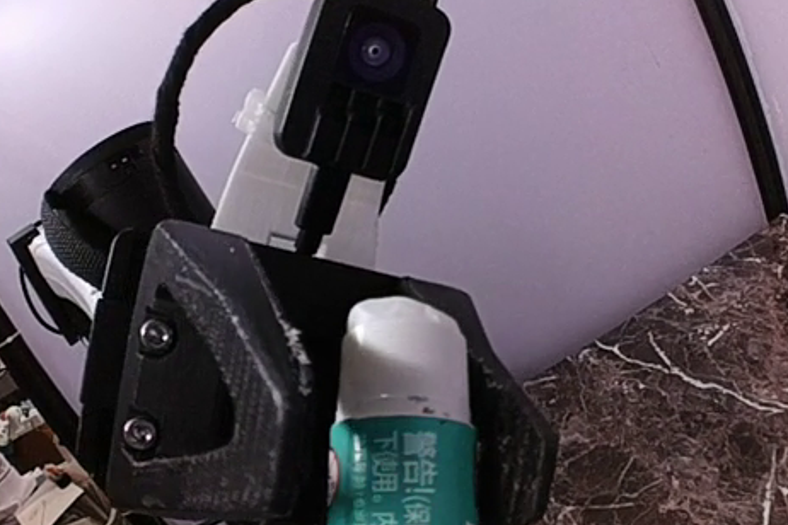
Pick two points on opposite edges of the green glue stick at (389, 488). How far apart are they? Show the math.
True span ≈ 1.9 cm
Opposite edges: (338, 488), (475, 488)
Span in pixels = 475 − 338 = 137 px
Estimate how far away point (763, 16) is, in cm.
59.7
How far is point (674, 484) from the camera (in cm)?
44.0
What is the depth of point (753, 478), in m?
0.397
